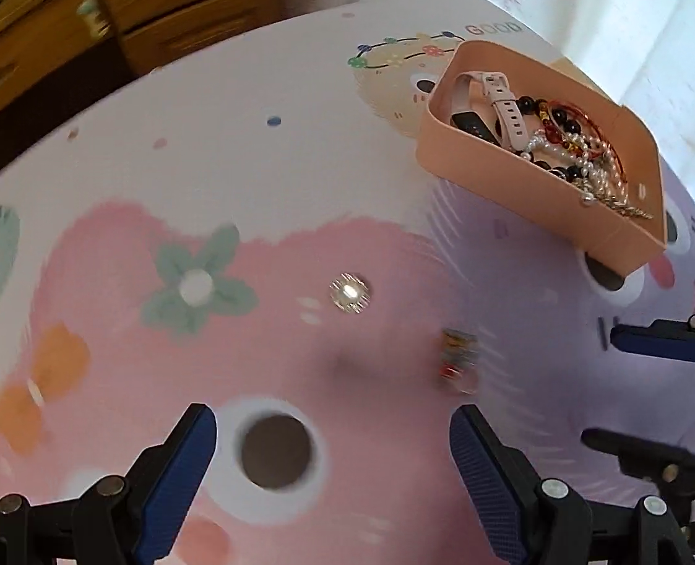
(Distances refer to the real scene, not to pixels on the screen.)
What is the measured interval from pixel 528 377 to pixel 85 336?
271 mm

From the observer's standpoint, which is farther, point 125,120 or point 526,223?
point 125,120

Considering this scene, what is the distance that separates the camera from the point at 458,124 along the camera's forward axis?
9.91 inches

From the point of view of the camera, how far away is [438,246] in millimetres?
225

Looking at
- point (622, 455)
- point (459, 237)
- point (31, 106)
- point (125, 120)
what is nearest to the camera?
point (622, 455)

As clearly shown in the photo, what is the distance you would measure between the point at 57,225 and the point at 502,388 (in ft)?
1.076

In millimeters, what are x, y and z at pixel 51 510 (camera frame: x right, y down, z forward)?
(-69, 52, 56)

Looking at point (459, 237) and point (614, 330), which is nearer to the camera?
point (614, 330)

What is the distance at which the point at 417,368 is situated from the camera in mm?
197

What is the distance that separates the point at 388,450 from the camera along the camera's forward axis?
0.594 feet

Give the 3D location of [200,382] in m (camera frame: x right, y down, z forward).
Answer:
(-0.080, 0.054, 0.192)

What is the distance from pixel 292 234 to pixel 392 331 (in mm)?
82

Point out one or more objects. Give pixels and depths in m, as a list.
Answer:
- cartoon-printed bench (207, 153): 0.251 m
- small round brooch (349, 293): 0.212 m
- pale pink watch strap (501, 106): 0.204 m
- peach-coloured tray (504, 184): 0.219 m

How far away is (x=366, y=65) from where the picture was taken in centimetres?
29.1

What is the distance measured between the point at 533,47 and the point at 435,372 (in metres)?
0.368

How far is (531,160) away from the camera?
23.8 centimetres

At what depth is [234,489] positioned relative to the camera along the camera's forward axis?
0.171 m

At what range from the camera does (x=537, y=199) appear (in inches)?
8.45
